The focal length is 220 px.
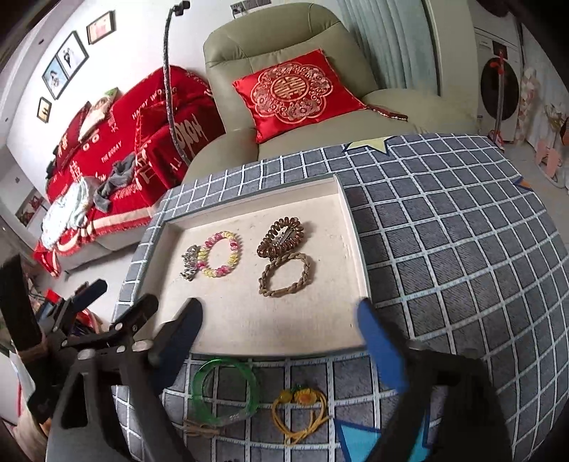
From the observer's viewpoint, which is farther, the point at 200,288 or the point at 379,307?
the point at 200,288

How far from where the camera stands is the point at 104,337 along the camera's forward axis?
0.352ft

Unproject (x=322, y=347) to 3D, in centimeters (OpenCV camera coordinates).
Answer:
(3.9, 9.6, 18.1)

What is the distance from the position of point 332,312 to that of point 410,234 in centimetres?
12.7

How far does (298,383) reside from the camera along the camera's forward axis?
0.167 m

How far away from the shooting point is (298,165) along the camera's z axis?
0.366 meters

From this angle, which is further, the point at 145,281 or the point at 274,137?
the point at 274,137

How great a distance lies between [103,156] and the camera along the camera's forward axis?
49.03 inches

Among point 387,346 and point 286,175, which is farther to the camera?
point 286,175

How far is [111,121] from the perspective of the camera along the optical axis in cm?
108.1

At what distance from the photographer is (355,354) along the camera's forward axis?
168 millimetres

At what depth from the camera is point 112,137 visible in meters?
1.163

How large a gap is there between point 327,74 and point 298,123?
276 millimetres

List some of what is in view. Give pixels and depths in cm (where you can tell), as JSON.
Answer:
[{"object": "green bangle", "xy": [225, 391]}, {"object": "yellow cord ornament", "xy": [300, 409]}, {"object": "braided tan bracelet", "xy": [286, 274]}, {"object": "cream tray", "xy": [352, 249]}, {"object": "brown coil hair clip", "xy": [281, 237], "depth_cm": 26.0}]

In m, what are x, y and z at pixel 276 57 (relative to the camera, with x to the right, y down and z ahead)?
(-0.010, -0.844, 0.733)

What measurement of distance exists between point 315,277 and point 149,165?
83.4 centimetres

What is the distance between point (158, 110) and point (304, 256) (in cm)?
107.7

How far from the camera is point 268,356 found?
0.189 meters
